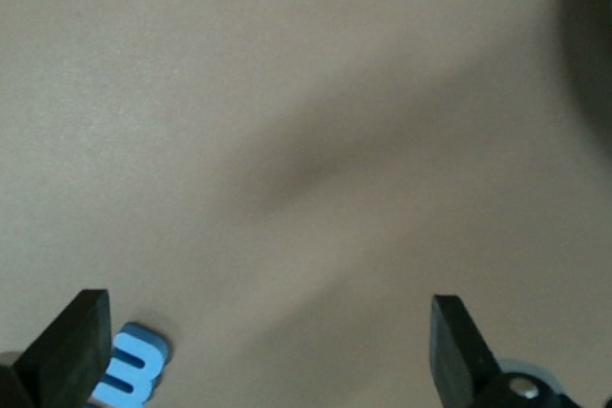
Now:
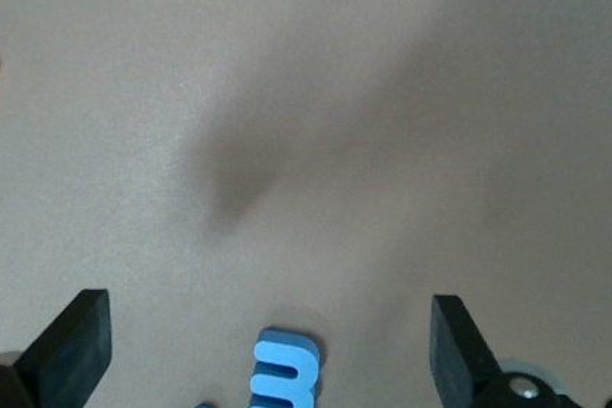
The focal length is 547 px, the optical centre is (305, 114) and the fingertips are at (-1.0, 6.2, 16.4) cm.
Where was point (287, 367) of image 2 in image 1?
[137, 358]
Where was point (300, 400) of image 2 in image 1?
[140, 387]
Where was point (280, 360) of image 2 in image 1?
[133, 352]
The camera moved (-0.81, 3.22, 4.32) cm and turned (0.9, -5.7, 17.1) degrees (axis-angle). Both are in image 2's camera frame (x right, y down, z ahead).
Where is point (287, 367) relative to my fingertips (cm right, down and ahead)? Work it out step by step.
In image 1: (137, 358)
Lens distortion: small
With the camera's turn undone = (137, 358) rotated by (-0.9, 5.7, -17.1) degrees = (272, 394)
Shift in y = 394 - 367 = 27 px
Pixels from centre = 394 - 114 = 280 px
Depth = (focal length × move down - pixels from centre × move ahead) / shift = (547 × 3.22 - 280 × 4.32) / 27 = (1761.34 - 1209.6) / 27 = 551.74 / 27 = 20.4 cm
Right of the camera = (x - centre x) × depth / focal length = (287 - 305) × 20.4 / 547 = -0.7 cm
Down from the camera = (y - centre y) × depth / focal length = (367 - 114) × 20.4 / 547 = 9.4 cm
From the fingertips = (right, down, depth) - fingertips = (-0.7, 9.4, 20.4) - (-1.0, 6.2, 16.4) = (0.3, 3.2, 4.0) cm
If I closed now, would that point be between the fingertips? no
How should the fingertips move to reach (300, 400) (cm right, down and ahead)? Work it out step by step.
In image 1: (140, 387)
Lens distortion: small, but the parallax is too slight for a reliable depth
Depth by eye ≈ 19.7 cm
Right of the camera = (x - centre x) × depth / focal length = (300 - 305) × 19.7 / 547 = -0.2 cm
Down from the camera = (y - centre y) × depth / focal length = (400 - 114) × 19.7 / 547 = 10.3 cm
From the fingertips = (right, down, depth) - fingertips = (-0.2, 10.3, 19.7) - (-1.0, 6.2, 16.4) = (0.8, 4.1, 3.3) cm
If I closed now, would that point be between the fingertips? no
